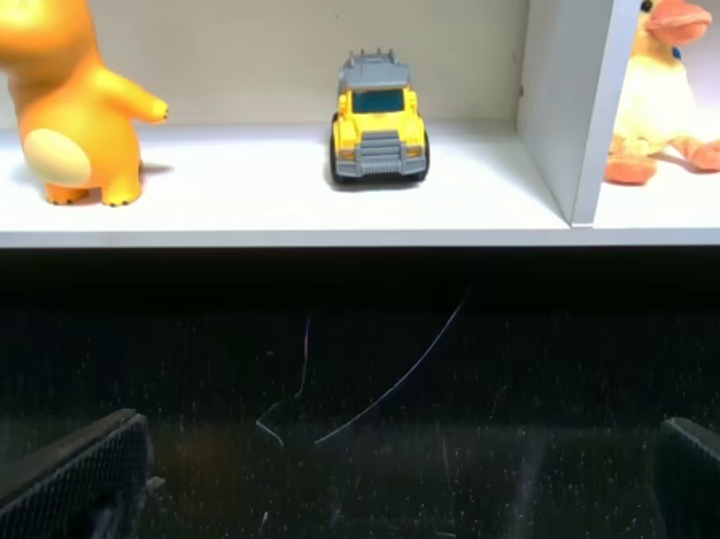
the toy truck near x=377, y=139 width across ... 5 cm
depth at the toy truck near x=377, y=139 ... 32 cm
